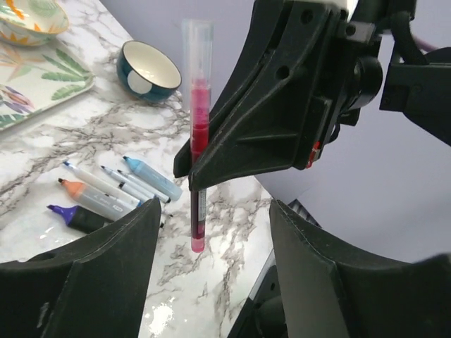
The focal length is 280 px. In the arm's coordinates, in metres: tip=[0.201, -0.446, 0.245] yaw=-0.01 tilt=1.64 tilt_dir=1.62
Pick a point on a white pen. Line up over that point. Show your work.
White pen: pixel (82, 174)
Going straight down, the gripper lands at: (85, 316)
Offset right in the image ≈ -0.064 m
Offset up in the image ≈ 0.153 m
Image right, in the arm's axes = (cos(yaw), sin(yaw)) = (cos(-0.01), sin(-0.01)) = (1.000, -0.010)
Image up, in the arm's axes = (-sin(yaw), cos(yaw)) = (0.010, 1.000)
Move = offset right × image right + offset up × image up = -0.064 × (1.000, -0.010) + 0.153 × (0.010, 1.000) = (-0.062, 0.154) m
Target = tip + move = (0.201, -0.446) + (-0.062, 0.154) = (0.139, -0.292) m
Distance to move = √((-0.062)² + 0.154²) = 0.166 m
Lined up to begin with (within 0.02 m)? 0.166 ≥ 0.02, so no
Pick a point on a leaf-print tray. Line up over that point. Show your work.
Leaf-print tray: pixel (41, 77)
Going straight down, the gripper lands at: (85, 316)
Offset right in the image ≈ -0.171 m
Offset up in the image ≈ 0.283 m
Image right, in the arm's axes = (cos(yaw), sin(yaw)) = (cos(-0.01), sin(-0.01)) = (1.000, -0.010)
Image up, in the arm's axes = (-sin(yaw), cos(yaw)) = (0.010, 1.000)
Move = offset right × image right + offset up × image up = -0.171 × (1.000, -0.010) + 0.283 × (0.010, 1.000) = (-0.168, 0.285) m
Target = tip + move = (0.201, -0.446) + (-0.168, 0.285) = (0.033, -0.161) m
Distance to move = √((-0.168)² + 0.285²) = 0.331 m
Lined up to begin with (within 0.02 m)? 0.331 ≥ 0.02, so no
